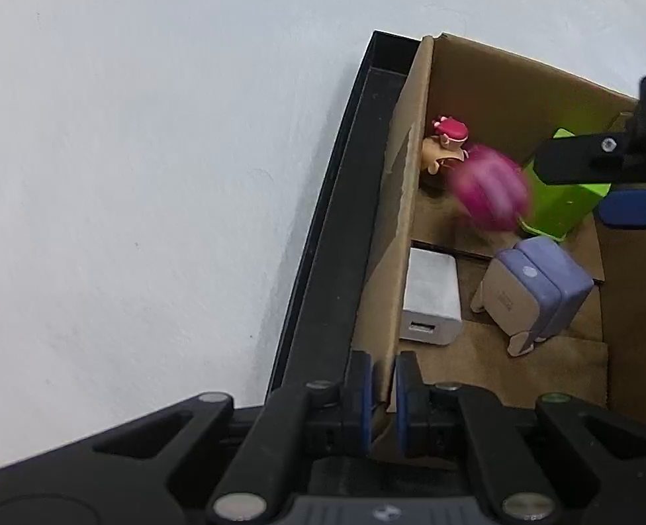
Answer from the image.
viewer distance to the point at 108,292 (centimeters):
26.5
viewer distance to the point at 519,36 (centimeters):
40.4
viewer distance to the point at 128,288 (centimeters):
26.7
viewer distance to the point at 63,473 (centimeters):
6.7
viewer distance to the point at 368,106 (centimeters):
34.0
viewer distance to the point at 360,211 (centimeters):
29.8
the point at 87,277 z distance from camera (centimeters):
26.7
